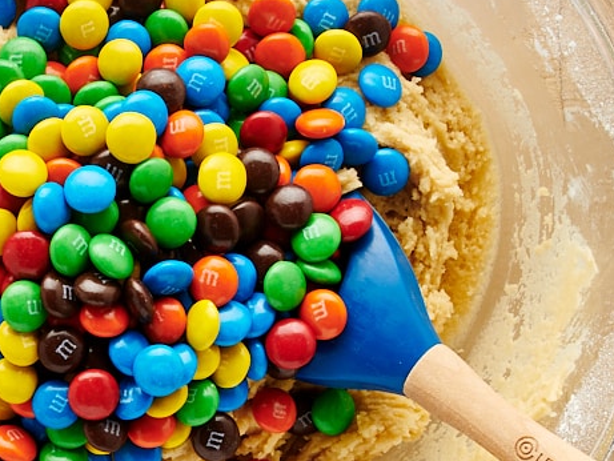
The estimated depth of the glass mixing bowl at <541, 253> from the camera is 0.56 m.
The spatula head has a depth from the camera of 0.51 m.
